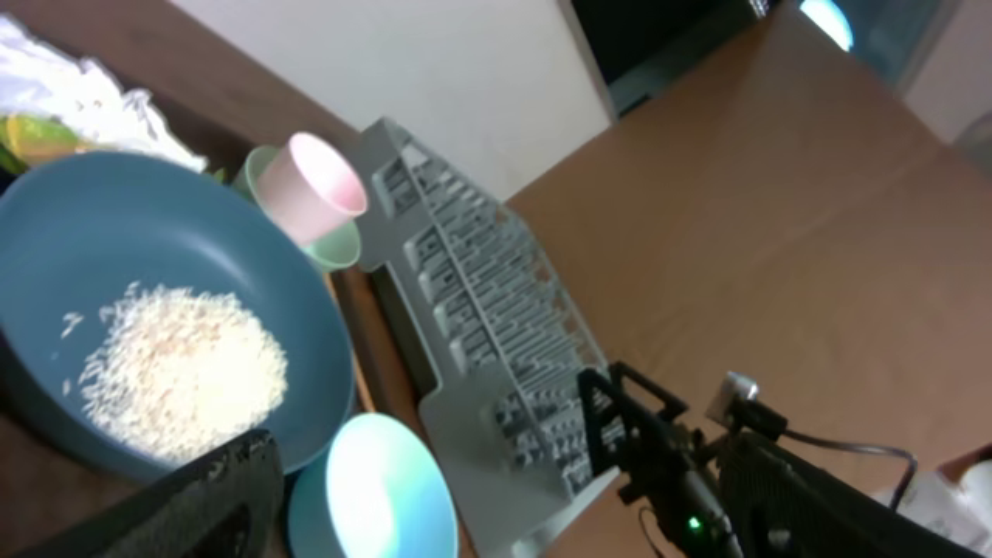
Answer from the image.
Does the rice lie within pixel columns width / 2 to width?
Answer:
no
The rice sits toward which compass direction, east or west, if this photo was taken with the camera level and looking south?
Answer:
east
